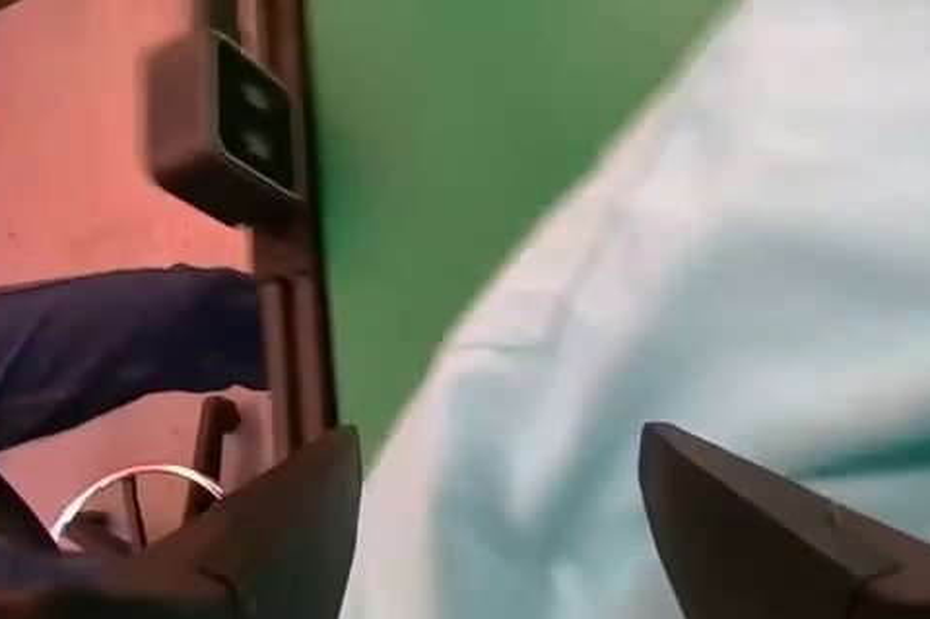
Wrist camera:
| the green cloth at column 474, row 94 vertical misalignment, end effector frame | up by 6.3 cm |
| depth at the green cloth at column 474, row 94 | 21.4 cm |
